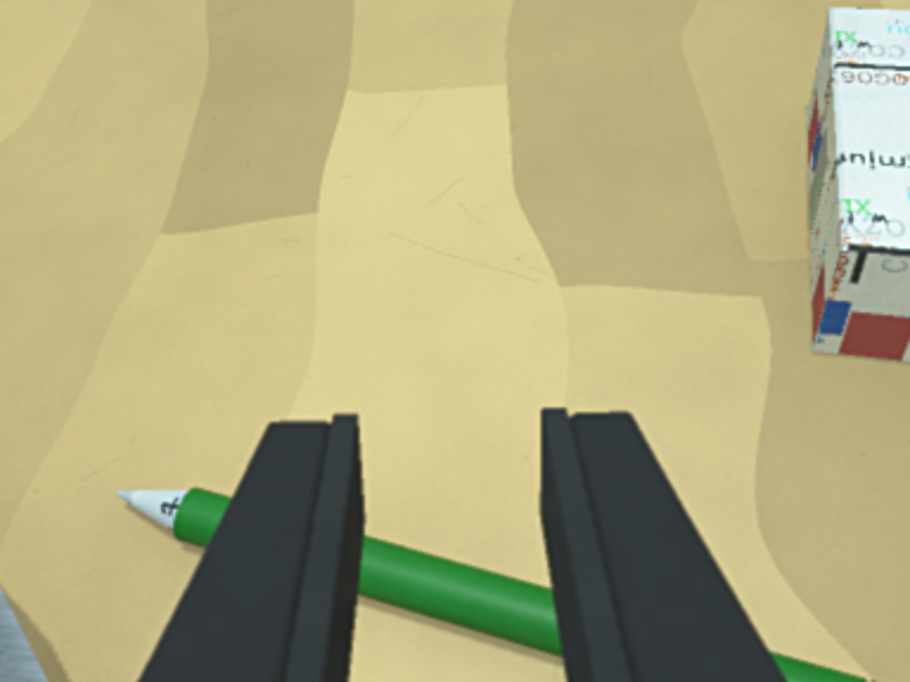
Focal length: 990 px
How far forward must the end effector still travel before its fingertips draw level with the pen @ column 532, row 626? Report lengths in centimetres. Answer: 4.5 cm
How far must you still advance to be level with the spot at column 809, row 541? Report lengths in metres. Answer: 0.061 m
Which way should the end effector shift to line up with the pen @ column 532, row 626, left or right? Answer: right
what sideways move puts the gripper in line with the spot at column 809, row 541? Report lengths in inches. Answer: right 2.4 in
